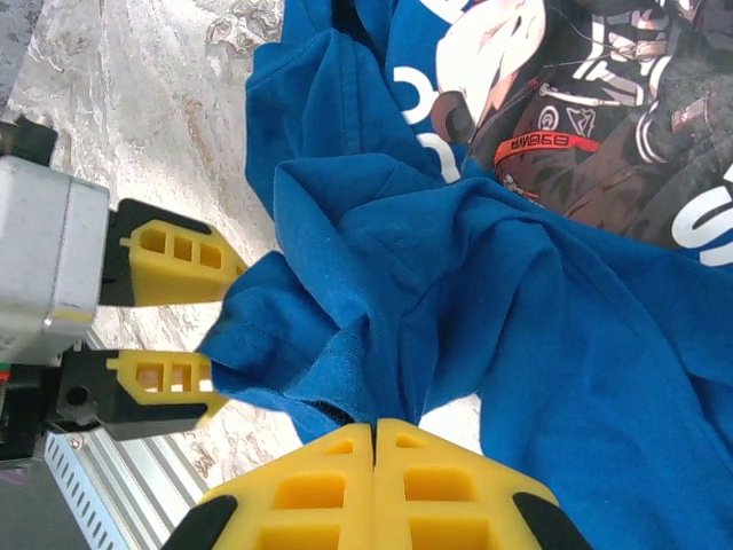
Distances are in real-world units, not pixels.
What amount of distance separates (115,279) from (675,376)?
0.224 metres

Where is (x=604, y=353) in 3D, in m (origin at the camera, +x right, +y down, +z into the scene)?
(0.093, 0.031, 0.175)

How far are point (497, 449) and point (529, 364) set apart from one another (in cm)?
4.0

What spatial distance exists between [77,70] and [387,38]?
381mm

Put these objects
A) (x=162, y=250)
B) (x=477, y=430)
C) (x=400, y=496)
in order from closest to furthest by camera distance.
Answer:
1. (x=400, y=496)
2. (x=162, y=250)
3. (x=477, y=430)

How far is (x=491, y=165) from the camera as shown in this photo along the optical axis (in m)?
0.188

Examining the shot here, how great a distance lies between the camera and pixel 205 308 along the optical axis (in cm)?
32.4

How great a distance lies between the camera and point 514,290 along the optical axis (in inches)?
6.15

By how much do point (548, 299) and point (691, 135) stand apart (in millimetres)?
89

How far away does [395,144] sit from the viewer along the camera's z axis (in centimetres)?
22.3

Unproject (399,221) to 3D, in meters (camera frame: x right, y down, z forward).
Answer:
(0.011, -0.020, 0.164)

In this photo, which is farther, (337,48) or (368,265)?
(337,48)

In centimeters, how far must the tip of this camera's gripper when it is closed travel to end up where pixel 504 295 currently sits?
8.5

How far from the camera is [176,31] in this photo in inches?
14.65

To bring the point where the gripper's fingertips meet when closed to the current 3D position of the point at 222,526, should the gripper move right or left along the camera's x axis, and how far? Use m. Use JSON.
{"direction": "left", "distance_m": 0.020}

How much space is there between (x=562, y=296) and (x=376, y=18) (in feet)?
0.575

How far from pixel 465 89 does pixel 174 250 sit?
0.516ft

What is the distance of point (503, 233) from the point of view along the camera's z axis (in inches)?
6.23

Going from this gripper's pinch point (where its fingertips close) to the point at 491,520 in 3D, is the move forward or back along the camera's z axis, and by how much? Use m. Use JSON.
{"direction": "back", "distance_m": 0.036}

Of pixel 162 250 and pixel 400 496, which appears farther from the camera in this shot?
pixel 162 250

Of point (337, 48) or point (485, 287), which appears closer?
point (485, 287)

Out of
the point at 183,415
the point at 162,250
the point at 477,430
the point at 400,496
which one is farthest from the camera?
the point at 477,430

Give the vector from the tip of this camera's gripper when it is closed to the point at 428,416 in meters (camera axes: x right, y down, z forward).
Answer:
(0.031, 0.038, 0.141)

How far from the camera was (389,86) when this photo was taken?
0.743 ft

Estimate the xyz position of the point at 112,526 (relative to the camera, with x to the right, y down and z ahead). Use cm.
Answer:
(-20.4, 20.1, 35.4)

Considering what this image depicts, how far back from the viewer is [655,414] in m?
0.166

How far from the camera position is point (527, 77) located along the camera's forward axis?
0.187m
